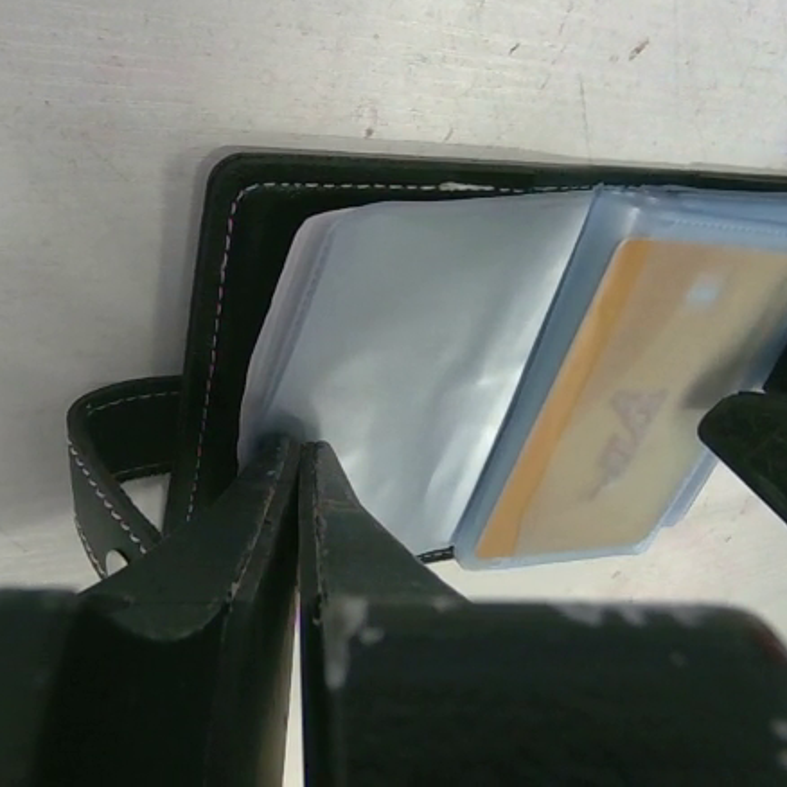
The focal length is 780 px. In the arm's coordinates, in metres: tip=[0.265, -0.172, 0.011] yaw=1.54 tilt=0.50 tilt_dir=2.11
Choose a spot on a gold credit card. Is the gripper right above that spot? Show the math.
Gold credit card: at (692, 302)
Where the gripper would land: (287, 433)
Offset right in the image ≈ 0.084 m
Offset up in the image ≈ 0.018 m
Image right, in the arm's axes = (cos(yaw), sin(yaw)) = (cos(1.54), sin(1.54)) = (0.031, 1.000)
Image up, in the arm's axes = (-sin(yaw), cos(yaw)) = (-1.000, 0.031)
Move = offset right × image right + offset up × image up = 0.084 × (0.031, 1.000) + 0.018 × (-1.000, 0.031) = (-0.015, 0.085) m
New position = tip + move = (0.265, -0.172) + (-0.015, 0.085) = (0.250, -0.087) m
Length of the move = √((-0.015)² + 0.085²) = 0.086 m
Lined up (within 0.02 m)? 0.086 ≥ 0.02, so no
